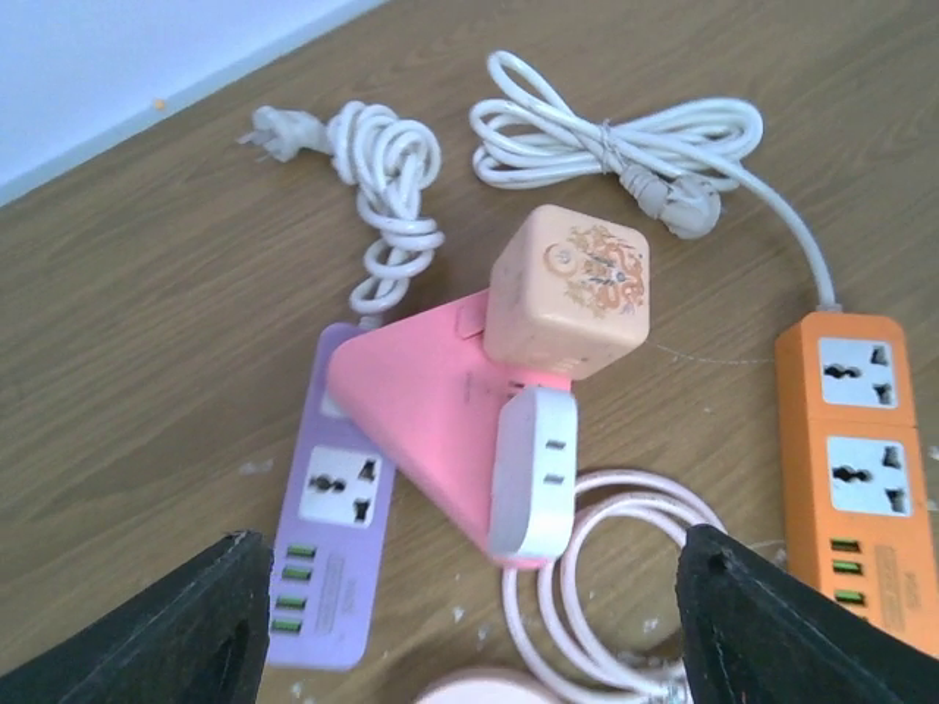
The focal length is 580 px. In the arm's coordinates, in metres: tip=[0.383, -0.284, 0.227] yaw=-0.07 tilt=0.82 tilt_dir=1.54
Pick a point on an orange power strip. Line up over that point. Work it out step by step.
Orange power strip: at (859, 534)
Going straight down, the gripper lands at: (494, 577)
Error right in the picture ≈ 0.162 m
Error up in the picture ≈ 0.014 m
Picture right, in the arm's axes = (cos(yaw), sin(yaw)) = (cos(-0.07), sin(-0.07)) = (0.998, -0.070)
Picture up, in the arm's axes = (-sin(yaw), cos(yaw)) = (0.070, 0.998)
Move = error right × picture right + error up × picture up = 0.162 × (0.998, -0.070) + 0.014 × (0.070, 0.998) = (0.163, 0.003) m
Target = tip + move = (0.383, -0.284) + (0.163, 0.003) = (0.546, -0.281) m
Distance to move = √(0.163² + 0.003²) = 0.163 m
Lined up before moving (within 0.02 m)? 0.163 ≥ 0.02, so no
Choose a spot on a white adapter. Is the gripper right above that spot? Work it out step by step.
White adapter: at (536, 440)
Going straight down, the gripper lands at: (494, 577)
Error right in the picture ≈ 0.018 m
Error up in the picture ≈ 0.045 m
Picture right, in the arm's axes = (cos(yaw), sin(yaw)) = (cos(-0.07), sin(-0.07)) = (0.998, -0.070)
Picture up, in the arm's axes = (-sin(yaw), cos(yaw)) = (0.070, 0.998)
Move = error right × picture right + error up × picture up = 0.018 × (0.998, -0.070) + 0.045 × (0.070, 0.998) = (0.021, 0.044) m
Target = tip + move = (0.383, -0.284) + (0.021, 0.044) = (0.404, -0.240) m
Distance to move = √(0.021² + 0.044²) = 0.049 m
Lined up (within 0.02 m)? 0.049 ≥ 0.02, so no
